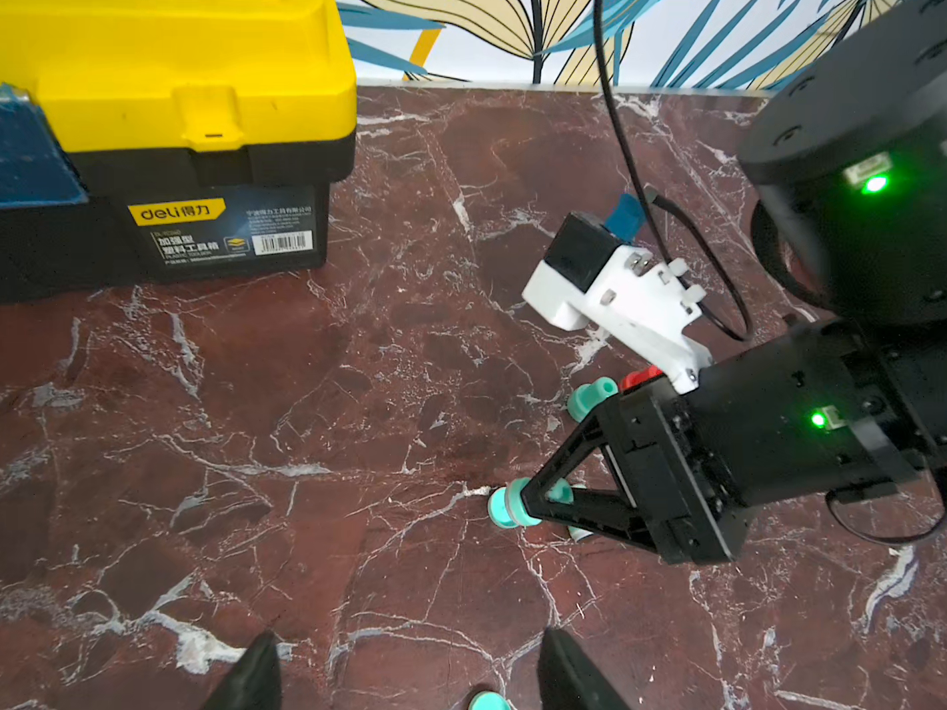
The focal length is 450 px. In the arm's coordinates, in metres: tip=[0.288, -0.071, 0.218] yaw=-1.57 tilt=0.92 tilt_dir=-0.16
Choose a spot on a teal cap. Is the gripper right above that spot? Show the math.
Teal cap: pixel (489, 709)
Spot straight below the gripper: (344, 630)
Offset right in the picture ≈ 0.090 m
Offset up in the picture ≈ -0.041 m
Picture right, in the arm's axes = (cos(yaw), sin(yaw)) = (cos(-1.57), sin(-1.57)) = (0.001, -1.000)
Picture up, in the arm's axes = (-sin(yaw), cos(yaw)) = (1.000, 0.001)
Move = offset right × picture right + offset up × picture up = 0.090 × (0.001, -1.000) + (-0.041) × (1.000, 0.001) = (-0.041, -0.090) m
Goal = tip + move = (0.288, -0.071) + (-0.041, -0.090) = (0.247, -0.161) m
Length of the move = √((-0.041)² + (-0.090)²) = 0.099 m
Lined up (within 0.02 m)? 0.099 ≥ 0.02, so no
